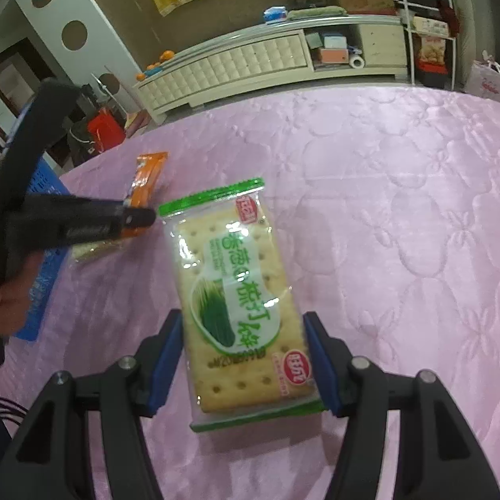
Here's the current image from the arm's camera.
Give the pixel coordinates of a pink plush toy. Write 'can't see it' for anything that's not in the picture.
can't see it
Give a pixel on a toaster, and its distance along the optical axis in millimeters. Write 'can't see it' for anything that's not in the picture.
can't see it
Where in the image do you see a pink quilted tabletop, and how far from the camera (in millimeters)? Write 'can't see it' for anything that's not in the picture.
(421,229), 140 mm
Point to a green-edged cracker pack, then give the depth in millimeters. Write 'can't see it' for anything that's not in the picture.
(242,297), 111 mm
